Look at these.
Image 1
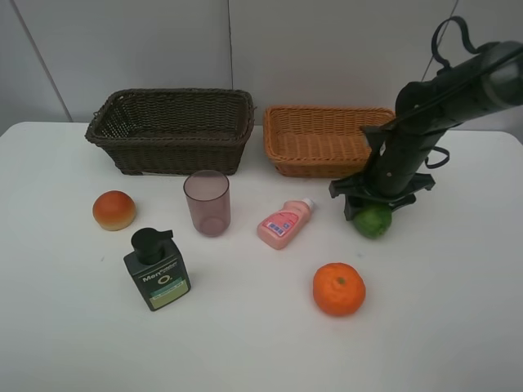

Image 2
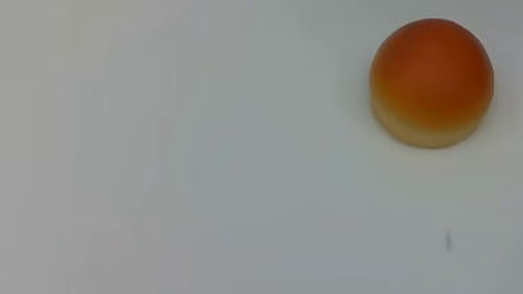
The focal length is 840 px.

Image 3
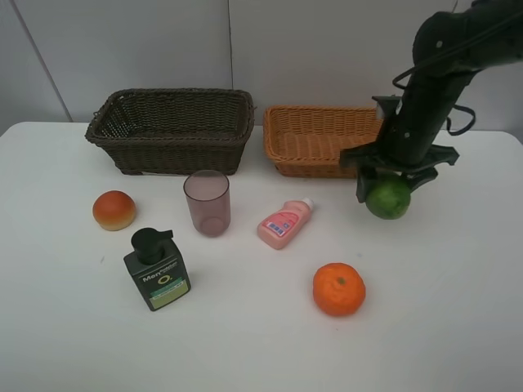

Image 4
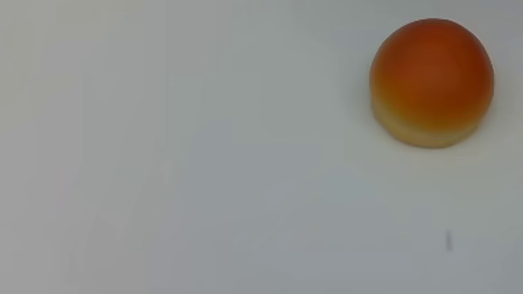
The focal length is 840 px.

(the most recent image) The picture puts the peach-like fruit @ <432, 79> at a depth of 42 centimeters.
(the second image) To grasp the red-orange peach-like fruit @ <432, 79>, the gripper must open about 6 centimeters.
